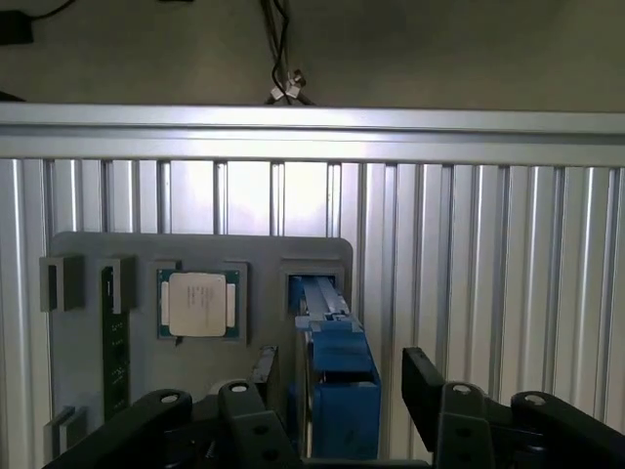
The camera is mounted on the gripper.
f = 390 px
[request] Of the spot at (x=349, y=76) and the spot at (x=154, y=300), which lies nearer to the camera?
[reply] the spot at (x=154, y=300)
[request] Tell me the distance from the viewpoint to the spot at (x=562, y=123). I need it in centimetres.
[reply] 27 centimeters from the camera.
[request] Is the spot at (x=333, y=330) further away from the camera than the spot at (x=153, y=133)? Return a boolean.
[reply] False
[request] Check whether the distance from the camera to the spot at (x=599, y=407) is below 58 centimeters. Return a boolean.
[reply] True
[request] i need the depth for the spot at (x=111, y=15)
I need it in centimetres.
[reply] 104 centimeters from the camera.
